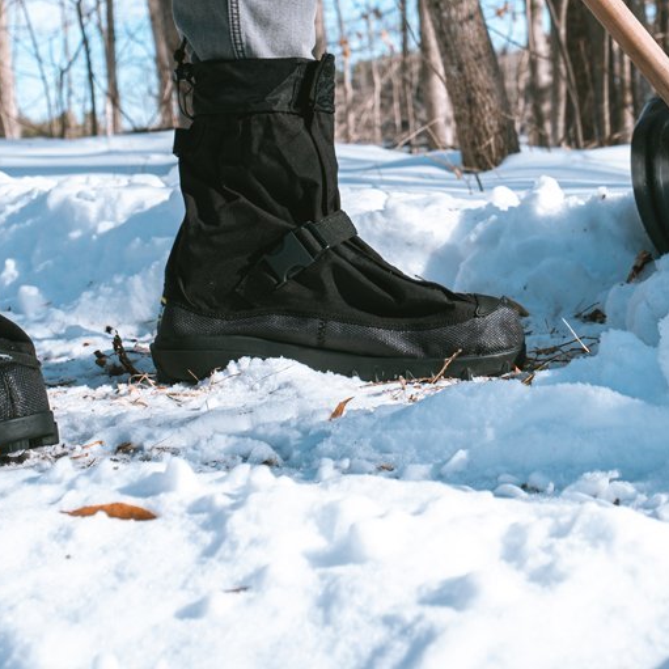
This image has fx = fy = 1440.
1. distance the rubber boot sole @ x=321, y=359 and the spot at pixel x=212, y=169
0.22 m
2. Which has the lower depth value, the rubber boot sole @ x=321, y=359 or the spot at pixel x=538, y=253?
the rubber boot sole @ x=321, y=359
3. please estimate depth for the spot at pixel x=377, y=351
1.44 m
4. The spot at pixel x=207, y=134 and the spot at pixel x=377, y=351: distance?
0.28 m
